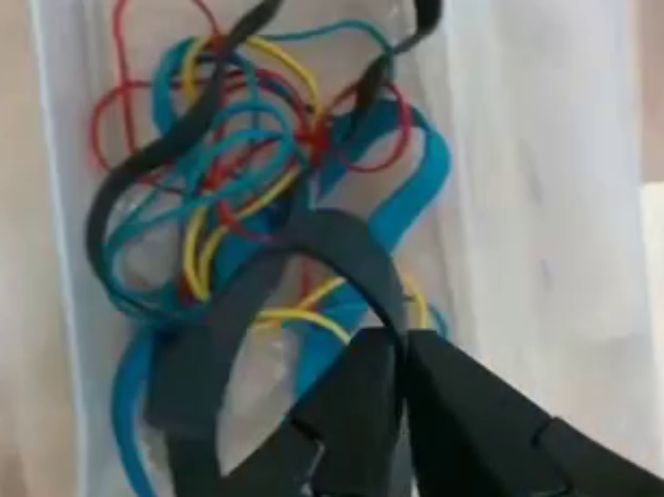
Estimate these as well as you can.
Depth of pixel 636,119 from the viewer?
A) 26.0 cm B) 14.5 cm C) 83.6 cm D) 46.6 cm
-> A)
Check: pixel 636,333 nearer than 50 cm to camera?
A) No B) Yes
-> B)
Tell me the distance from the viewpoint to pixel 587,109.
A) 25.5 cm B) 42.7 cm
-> A)
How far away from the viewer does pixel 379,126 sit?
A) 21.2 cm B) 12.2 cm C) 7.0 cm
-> A)
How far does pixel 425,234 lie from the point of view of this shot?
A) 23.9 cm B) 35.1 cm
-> A)
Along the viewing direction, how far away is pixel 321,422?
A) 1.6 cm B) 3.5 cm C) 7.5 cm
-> C)
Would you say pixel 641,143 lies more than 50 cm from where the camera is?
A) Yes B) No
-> B)
